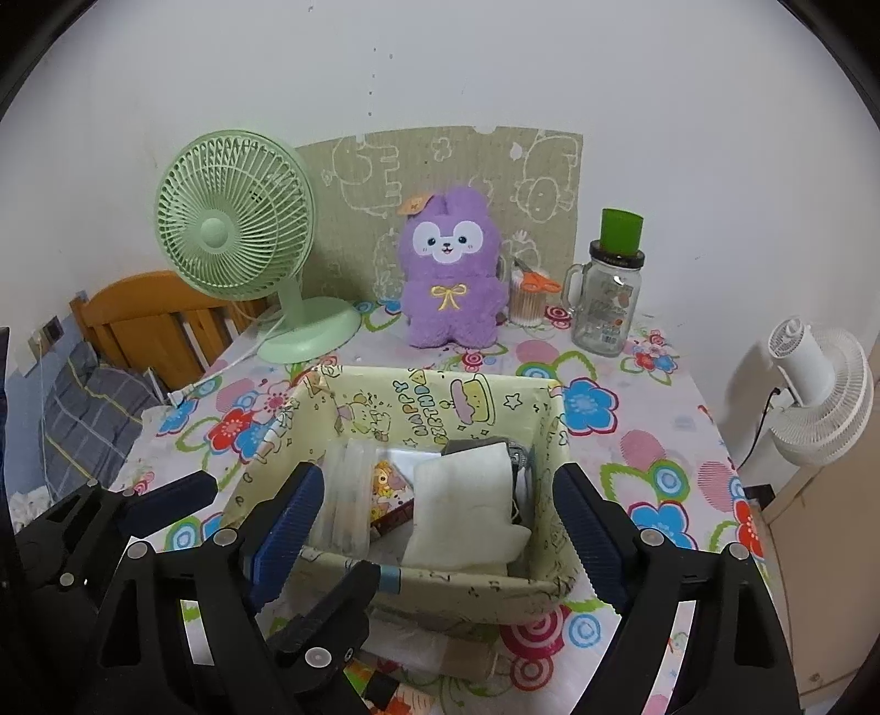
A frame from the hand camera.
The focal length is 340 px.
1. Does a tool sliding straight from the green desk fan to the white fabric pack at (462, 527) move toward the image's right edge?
Yes.
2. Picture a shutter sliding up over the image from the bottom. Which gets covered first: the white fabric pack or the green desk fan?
The white fabric pack.
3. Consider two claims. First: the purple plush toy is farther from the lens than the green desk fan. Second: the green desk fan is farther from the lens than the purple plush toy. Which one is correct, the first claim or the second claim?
The first claim.
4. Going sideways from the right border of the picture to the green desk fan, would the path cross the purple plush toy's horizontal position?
Yes.
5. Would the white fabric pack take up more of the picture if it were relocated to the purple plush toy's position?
No.
